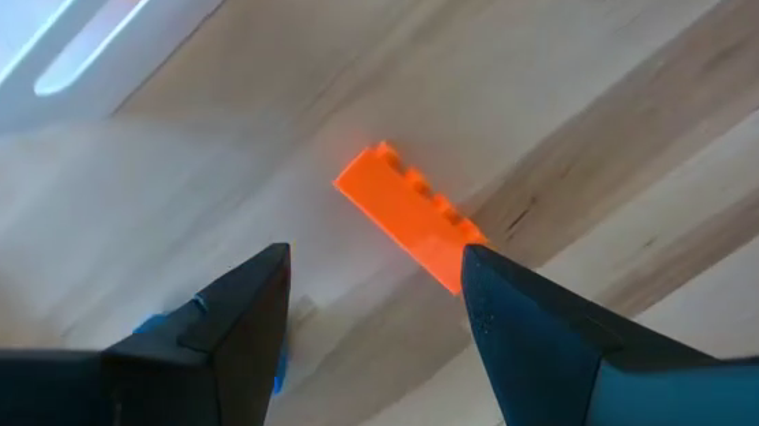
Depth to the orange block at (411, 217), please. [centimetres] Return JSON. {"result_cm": 16.8}
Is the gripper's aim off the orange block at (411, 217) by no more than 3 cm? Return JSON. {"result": true}
